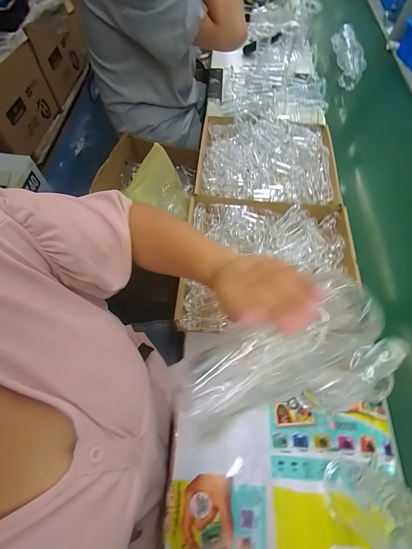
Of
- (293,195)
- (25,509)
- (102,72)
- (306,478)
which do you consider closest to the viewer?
(25,509)

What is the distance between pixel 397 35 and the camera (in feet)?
3.19

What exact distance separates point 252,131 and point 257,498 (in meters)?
0.70

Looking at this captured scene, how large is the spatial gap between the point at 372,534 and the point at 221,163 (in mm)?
636

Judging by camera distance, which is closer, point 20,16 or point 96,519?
point 96,519

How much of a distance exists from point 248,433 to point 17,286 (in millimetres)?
376

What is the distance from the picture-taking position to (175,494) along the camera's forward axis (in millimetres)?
379

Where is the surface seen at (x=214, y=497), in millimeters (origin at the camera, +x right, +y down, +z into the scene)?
(11, 313, 380)

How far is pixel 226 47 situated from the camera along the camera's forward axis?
2.146 feet

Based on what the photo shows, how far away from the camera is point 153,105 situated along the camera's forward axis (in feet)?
2.81

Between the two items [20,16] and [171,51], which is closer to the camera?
[171,51]

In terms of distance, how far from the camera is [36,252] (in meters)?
0.25

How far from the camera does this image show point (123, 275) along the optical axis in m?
0.37

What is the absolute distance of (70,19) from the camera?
198.0 centimetres

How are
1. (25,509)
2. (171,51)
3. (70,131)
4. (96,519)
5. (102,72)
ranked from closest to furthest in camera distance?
(25,509)
(96,519)
(171,51)
(102,72)
(70,131)

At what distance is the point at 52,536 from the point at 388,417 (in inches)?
18.33

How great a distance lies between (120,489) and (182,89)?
3.295ft

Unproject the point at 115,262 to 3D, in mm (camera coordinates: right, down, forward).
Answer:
(-119, -15, 355)

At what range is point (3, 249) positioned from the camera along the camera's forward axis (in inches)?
8.72

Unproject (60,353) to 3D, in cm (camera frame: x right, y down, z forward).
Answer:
(-13.5, 7.3, 25.1)

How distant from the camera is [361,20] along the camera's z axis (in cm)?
123.5

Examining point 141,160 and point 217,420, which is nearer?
point 217,420

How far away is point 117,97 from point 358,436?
1.05 m
